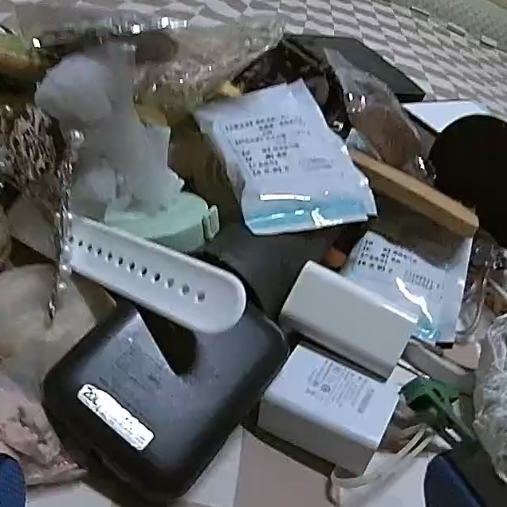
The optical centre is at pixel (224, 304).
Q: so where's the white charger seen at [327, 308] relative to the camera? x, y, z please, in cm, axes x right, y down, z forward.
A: [4.0, -0.3, 18.2]
